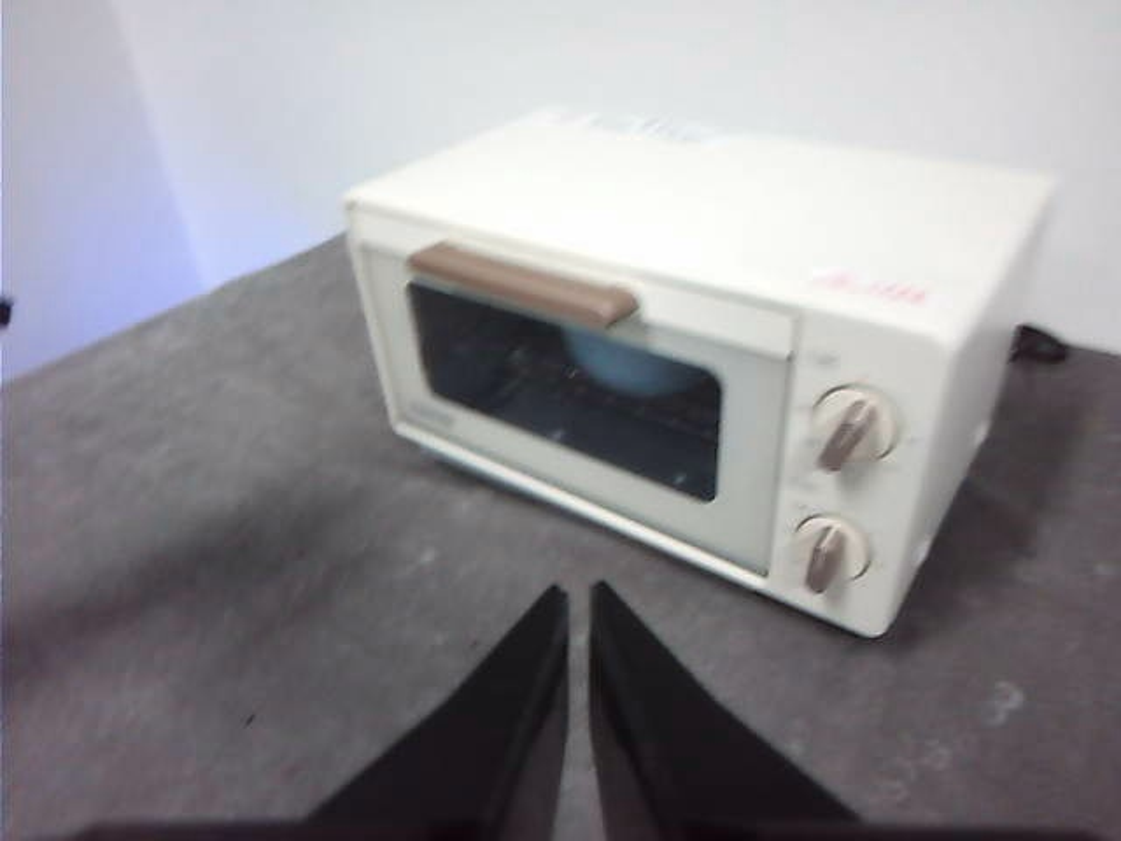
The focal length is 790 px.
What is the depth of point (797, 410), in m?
0.364
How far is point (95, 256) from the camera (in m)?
1.188
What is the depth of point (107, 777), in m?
0.397
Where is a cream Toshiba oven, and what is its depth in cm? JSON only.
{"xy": [722, 346], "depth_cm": 37.3}
